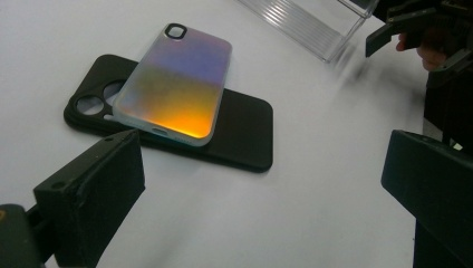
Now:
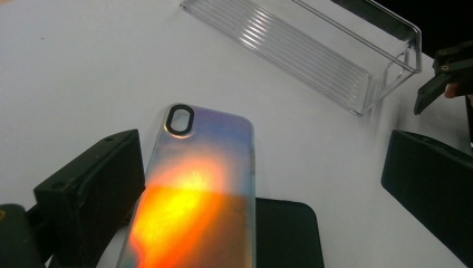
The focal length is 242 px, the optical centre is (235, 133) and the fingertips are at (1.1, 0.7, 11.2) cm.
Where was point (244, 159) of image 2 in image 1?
[220, 66]
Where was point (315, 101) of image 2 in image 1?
[289, 45]
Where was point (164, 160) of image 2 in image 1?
[160, 51]
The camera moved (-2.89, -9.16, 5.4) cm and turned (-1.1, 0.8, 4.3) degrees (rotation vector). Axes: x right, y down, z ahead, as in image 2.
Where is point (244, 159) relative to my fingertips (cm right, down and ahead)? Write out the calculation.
Same point in image 1: (220, 66)
Lens distortion: small
Corrected for the turn = (220, 66) rotated by (1.1, -0.8, -4.3) degrees = (211, 62)
Disparity in y = 62 - 159 = -97 px
Pixels from centre = 62 - 133 = -71 px
Depth = (focal length * move down - pixels from centre * move ahead) / disparity = (242 * (-9.16) - (-71) * 5.4) / (-97) = (-2216.72 - (-383.4)) / (-97) = -1833.32 / (-97) = 18.9 cm
Right of the camera = (x - centre x) * depth / focal length = (244 - 235) * 18.9 / 242 = 0.7 cm
Down from the camera = (y - centre y) * depth / focal length = (159 - 133) * 18.9 / 242 = 2.0 cm
From the fingertips = (right, down, depth) - fingertips = (0.7, 2.0, 18.9) - (1.1, 0.7, 11.2) = (-0.4, 1.3, 7.7) cm
Between the fingers? no
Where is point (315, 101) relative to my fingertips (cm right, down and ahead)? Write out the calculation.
Same point in image 1: (289, 45)
Lens distortion: small
Corrected for the turn = (289, 45) rotated by (1.1, -0.8, -4.3) degrees = (279, 36)
Disparity in y = 36 - 101 = -65 px
Pixels from centre = 36 - 133 = -97 px
Depth = (focal length * move down - pixels from centre * move ahead) / disparity = (242 * (-9.16) - (-97) * 5.4) / (-65) = (-2216.72 - (-523.8)) / (-65) = -1692.92 / (-65) = 26.0 cm
Right of the camera = (x - centre x) * depth / focal length = (315 - 235) * 26.0 / 242 = 8.6 cm
Down from the camera = (y - centre y) * depth / focal length = (101 - 133) * 26.0 / 242 = -3.4 cm
From the fingertips = (right, down, depth) - fingertips = (8.6, -3.4, 26.0) - (1.1, 0.7, 11.2) = (7.5, -4.1, 14.8) cm
Between the fingers? no
